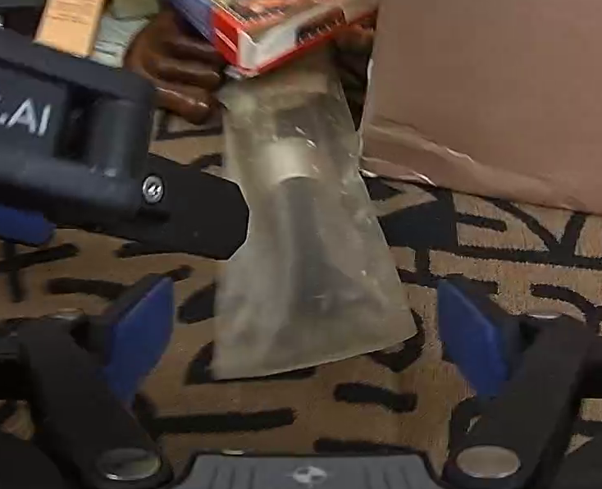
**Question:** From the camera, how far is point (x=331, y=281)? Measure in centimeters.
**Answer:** About 18.4 cm from the camera.

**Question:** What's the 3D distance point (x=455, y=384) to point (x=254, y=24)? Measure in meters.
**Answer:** ~0.152 m

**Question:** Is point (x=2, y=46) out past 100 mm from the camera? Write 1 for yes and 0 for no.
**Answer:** 0

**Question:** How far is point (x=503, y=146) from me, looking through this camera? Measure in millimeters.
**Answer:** The depth is 211 mm.

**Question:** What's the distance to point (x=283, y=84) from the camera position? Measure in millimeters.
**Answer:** About 235 mm from the camera.

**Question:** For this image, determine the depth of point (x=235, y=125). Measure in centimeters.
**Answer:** About 23.9 cm from the camera.

